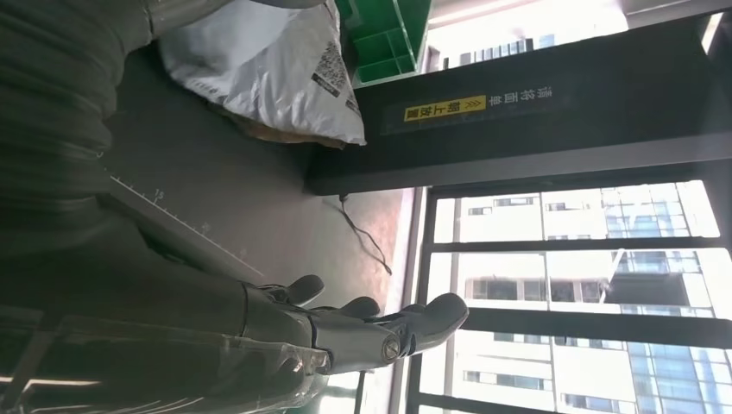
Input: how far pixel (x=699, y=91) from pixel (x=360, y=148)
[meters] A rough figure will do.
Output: Roughly 0.30 meters.
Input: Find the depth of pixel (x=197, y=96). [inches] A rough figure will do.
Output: Roughly 11 inches.
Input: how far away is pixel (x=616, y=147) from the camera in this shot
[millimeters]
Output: Roughly 310 millimeters.
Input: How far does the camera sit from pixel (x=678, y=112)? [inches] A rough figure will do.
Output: Roughly 12 inches.
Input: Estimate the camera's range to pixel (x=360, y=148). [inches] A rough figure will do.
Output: Roughly 16 inches.
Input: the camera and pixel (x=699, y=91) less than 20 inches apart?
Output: Yes.
